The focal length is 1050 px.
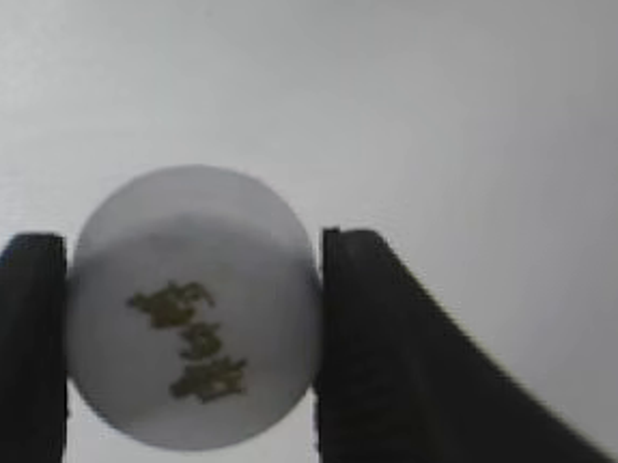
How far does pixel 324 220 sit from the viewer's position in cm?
25.7

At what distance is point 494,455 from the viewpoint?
8.0cm

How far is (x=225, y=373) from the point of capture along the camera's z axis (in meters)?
0.115

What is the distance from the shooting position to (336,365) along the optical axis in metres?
0.109

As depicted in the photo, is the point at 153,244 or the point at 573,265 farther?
the point at 573,265

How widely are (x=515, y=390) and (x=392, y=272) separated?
2.2 centimetres

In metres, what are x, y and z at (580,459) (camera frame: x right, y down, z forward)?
(0.019, 0.016, 0.080)

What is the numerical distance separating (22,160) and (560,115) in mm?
127

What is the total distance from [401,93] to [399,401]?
0.548 feet

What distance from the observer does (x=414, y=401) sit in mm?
86

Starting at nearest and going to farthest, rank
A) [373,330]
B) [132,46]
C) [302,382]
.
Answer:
1. [373,330]
2. [302,382]
3. [132,46]

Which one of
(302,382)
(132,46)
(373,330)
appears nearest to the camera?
(373,330)

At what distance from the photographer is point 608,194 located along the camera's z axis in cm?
25.6

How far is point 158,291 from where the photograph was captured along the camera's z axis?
0.111 meters

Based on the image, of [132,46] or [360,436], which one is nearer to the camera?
[360,436]

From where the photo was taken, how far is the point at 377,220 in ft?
0.844

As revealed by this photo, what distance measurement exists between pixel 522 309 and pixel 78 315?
170mm

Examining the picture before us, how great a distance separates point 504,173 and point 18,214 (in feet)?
0.383

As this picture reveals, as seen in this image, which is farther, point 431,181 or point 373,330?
point 431,181

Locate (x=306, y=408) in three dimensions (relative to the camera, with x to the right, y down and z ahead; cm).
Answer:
(-0.1, 4.3, 27.2)

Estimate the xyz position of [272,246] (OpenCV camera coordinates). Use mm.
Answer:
(-4, 2, 113)

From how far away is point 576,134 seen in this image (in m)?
0.251

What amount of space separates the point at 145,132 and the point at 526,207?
0.301ft
